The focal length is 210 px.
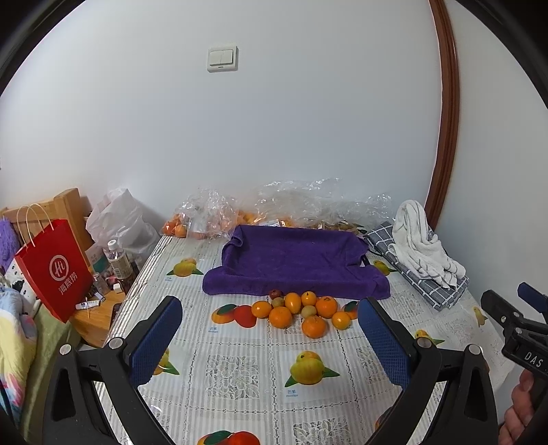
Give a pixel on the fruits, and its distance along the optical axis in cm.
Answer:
[298,310], 36.6 cm

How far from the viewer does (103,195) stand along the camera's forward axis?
0.63 metres

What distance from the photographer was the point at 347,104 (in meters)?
0.51

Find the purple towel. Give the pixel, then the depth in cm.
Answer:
(295, 262), 50.1 cm

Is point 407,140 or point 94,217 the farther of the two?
point 407,140

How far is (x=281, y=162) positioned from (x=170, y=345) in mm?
556

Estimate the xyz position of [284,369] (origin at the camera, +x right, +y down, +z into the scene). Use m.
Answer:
(0.021, 0.202, 0.278)

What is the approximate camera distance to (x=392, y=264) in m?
0.50

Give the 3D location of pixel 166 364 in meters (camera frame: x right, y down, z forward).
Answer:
(-0.164, 0.201, 0.260)

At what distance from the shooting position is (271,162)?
61.1 cm

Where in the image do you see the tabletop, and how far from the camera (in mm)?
(240, 373), 267 mm

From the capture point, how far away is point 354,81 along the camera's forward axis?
0.47m

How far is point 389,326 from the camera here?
7.8cm

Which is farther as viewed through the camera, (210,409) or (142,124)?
(142,124)

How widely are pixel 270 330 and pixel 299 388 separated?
119 millimetres

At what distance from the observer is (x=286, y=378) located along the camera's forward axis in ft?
0.87

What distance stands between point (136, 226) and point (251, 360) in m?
0.54

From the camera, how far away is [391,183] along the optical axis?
2.105ft

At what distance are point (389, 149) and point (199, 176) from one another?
2.076 feet
